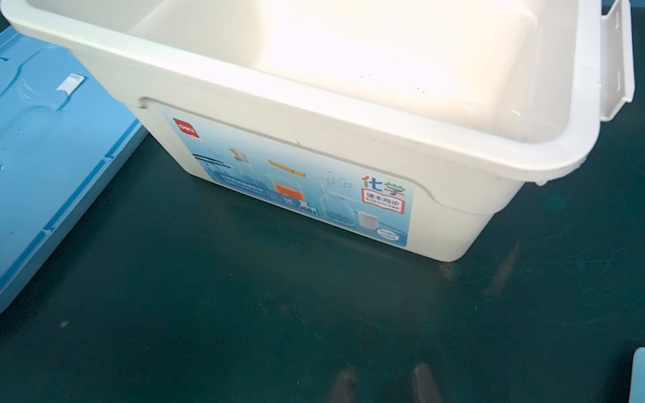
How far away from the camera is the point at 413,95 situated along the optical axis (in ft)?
1.247

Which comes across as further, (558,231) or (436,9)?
(436,9)

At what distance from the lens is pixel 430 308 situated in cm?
27.9

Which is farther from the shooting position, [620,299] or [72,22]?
[620,299]

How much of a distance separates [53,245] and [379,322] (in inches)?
11.01

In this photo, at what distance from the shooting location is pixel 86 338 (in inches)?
12.17

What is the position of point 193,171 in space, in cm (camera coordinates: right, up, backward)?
(-11.2, 2.6, -34.2)

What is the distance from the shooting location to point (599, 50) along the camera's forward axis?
0.519ft

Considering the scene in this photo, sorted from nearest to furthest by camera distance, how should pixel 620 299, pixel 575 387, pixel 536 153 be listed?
pixel 536 153 < pixel 575 387 < pixel 620 299

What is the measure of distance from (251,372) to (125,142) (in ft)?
0.833

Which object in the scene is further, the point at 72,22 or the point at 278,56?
the point at 278,56

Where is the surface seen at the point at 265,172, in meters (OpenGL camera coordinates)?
(-0.038, 0.021, -0.268)

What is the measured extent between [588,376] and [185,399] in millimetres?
287

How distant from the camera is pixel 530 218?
11.86 inches

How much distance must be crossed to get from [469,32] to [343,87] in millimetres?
143

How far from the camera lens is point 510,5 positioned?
11.23 inches

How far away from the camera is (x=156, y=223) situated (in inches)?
13.79

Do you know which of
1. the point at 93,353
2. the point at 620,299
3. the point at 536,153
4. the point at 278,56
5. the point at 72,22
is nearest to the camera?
the point at 536,153

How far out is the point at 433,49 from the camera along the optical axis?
34.8 centimetres

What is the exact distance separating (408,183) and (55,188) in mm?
340

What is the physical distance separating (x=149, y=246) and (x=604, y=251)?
1.287ft

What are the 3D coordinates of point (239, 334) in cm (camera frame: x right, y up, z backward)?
(-6.0, -9.4, -29.3)

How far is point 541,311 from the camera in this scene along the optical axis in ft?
0.868
